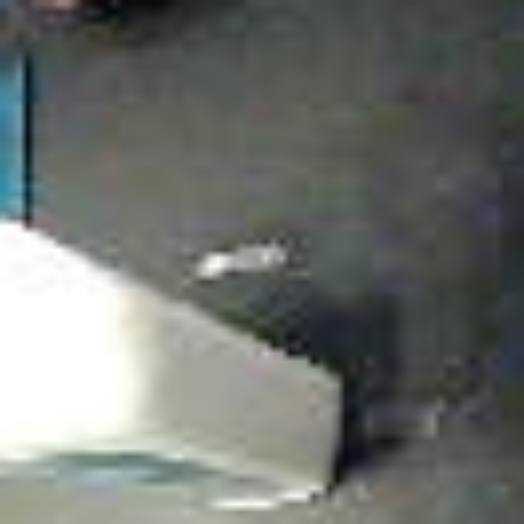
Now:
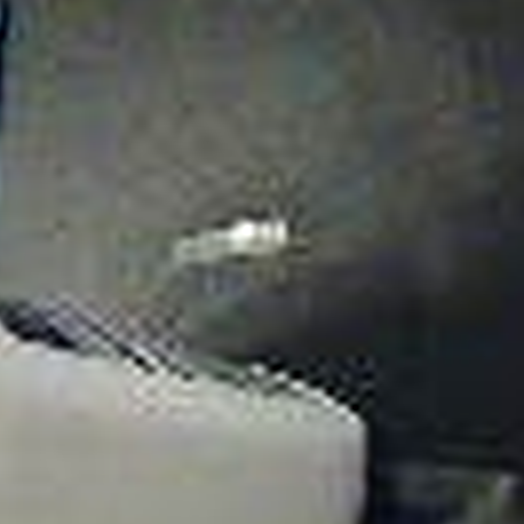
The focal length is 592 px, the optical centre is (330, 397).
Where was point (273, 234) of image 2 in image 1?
[272, 254]
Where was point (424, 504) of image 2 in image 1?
[387, 432]
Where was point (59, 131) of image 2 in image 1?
[88, 170]
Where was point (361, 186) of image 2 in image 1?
[342, 214]
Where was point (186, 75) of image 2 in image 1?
[198, 125]
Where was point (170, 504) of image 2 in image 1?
[220, 408]
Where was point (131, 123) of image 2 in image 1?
[152, 163]
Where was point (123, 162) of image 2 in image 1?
[146, 196]
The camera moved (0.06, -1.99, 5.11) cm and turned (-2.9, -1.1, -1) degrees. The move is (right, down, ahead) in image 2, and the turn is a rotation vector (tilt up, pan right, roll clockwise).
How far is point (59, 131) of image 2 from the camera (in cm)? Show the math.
Same point in image 1: (88, 170)
Lens distortion: too large to triangulate
Estimated depth ≈ 25.4 cm
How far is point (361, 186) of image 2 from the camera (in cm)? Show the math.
Same point in image 1: (342, 214)
Lens distortion: too large to triangulate
Estimated depth ≈ 17.2 cm
